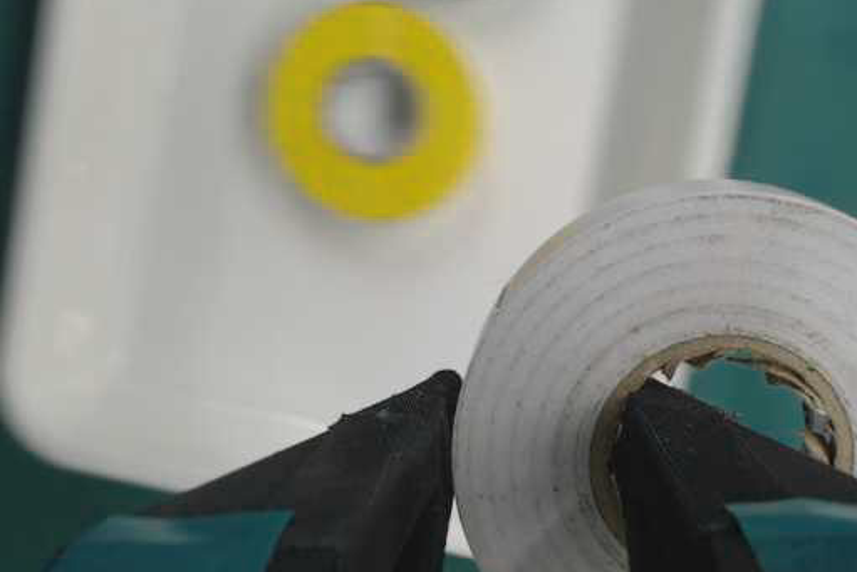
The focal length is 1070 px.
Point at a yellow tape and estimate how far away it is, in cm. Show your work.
Pixel: (405, 185)
Edges: (323, 15), (420, 209)
Apparent span = √((420 − 323)² + (209 − 15)²) = 217 px
Real span ≈ 7.4 cm
Distance from the camera = focal length × real span ÷ apparent span = 1070 × 7.4 ÷ 217 = 36.5 cm
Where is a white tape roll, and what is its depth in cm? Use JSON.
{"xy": [725, 260], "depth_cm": 13.8}
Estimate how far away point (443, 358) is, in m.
0.397
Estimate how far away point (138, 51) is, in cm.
38.8
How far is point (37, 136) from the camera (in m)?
0.354
